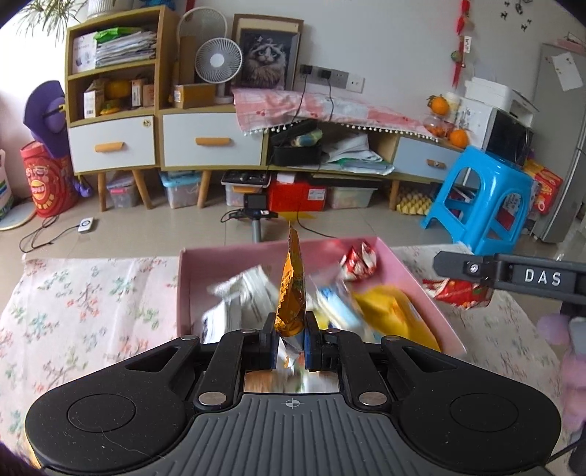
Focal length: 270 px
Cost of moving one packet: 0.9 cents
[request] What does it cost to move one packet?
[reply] Moving one packet costs 0.9 cents.
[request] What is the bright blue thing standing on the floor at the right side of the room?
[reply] It is a blue plastic stool.
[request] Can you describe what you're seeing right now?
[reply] A black gripper is in front of a pinkish box of assorted packets on a patterned tablecloth, with shelves, cabinets, a fan and a blue stool in the room behind.
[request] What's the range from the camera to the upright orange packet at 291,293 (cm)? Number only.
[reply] 11.5
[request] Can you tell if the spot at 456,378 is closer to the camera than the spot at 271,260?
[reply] yes
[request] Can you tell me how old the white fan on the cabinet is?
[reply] I can't tell its age from here.
